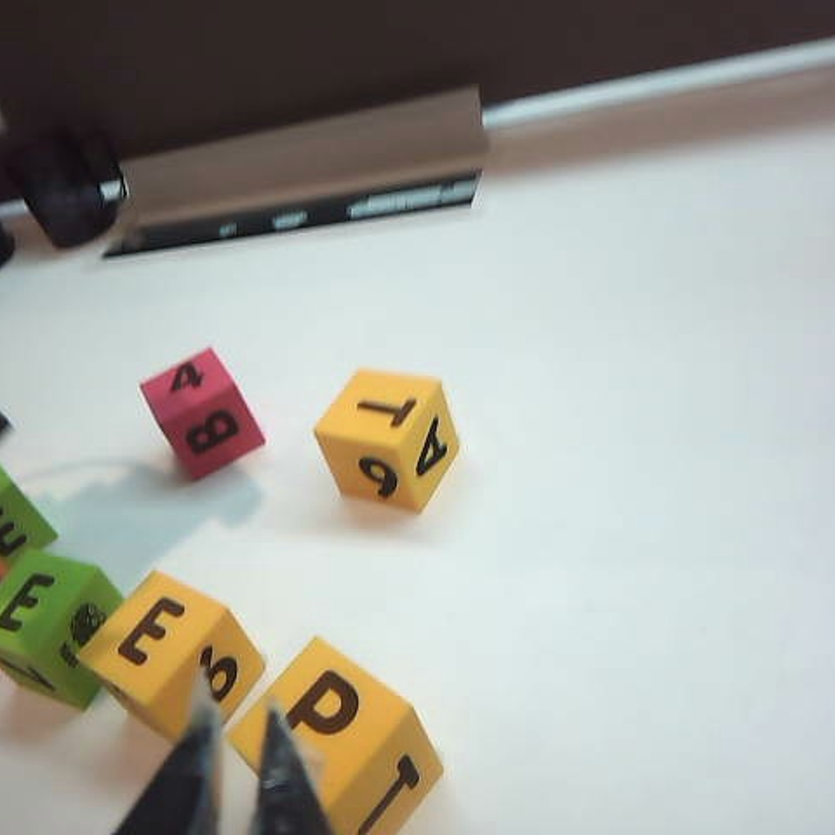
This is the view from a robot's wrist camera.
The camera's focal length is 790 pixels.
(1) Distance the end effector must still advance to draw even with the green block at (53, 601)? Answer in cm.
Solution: 20.6
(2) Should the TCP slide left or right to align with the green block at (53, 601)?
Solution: left
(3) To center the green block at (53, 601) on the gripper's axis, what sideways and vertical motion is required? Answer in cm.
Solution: left: 11.7; down: 18.6
